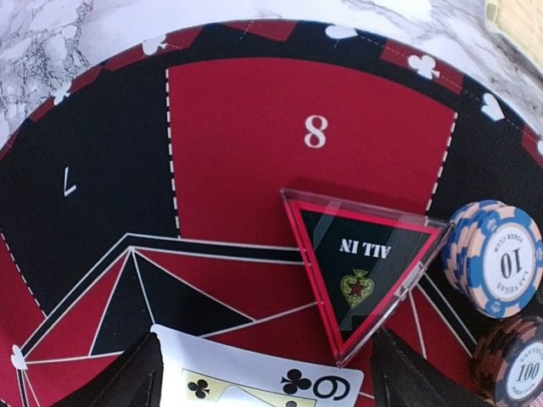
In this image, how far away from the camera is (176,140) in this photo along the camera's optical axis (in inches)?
4.63

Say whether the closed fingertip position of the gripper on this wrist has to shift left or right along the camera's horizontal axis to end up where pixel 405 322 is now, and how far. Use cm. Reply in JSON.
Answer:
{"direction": "right", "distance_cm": 5.5}

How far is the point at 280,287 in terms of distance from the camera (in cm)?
10.6

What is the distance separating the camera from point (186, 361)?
0.104 metres

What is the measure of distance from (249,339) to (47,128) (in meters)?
0.146

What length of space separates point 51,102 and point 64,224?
0.072 meters

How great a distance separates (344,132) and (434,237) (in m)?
0.054

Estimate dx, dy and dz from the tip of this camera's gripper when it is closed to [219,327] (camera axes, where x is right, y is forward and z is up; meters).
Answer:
(-0.019, 0.012, 0.003)

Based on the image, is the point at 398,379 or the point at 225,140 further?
the point at 225,140

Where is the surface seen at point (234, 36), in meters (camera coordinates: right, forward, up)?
(-0.014, 0.123, 0.078)

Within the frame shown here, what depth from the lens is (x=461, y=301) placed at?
98 mm

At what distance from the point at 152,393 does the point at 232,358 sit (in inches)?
1.37

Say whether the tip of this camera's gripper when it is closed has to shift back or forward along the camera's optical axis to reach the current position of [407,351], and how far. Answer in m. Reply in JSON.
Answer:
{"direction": "back", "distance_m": 0.021}

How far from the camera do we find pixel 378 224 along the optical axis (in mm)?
100

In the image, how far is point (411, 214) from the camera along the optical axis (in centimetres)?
10.0

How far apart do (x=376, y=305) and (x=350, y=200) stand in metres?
0.040

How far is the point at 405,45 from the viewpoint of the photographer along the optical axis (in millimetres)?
117

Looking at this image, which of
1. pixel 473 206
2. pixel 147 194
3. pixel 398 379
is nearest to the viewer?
pixel 398 379

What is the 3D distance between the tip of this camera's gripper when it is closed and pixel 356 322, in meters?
0.034

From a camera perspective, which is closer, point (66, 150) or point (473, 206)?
point (473, 206)

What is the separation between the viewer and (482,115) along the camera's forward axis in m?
0.108

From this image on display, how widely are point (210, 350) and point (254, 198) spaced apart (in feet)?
0.206

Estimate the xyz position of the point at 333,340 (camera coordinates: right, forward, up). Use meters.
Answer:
(0.025, 0.097, -0.051)

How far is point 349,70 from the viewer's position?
0.380ft

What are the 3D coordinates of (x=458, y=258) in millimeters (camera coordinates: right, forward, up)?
(70, 89, -21)

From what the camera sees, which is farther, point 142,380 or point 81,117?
point 81,117

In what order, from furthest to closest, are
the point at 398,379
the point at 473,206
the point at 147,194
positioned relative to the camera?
the point at 147,194
the point at 473,206
the point at 398,379
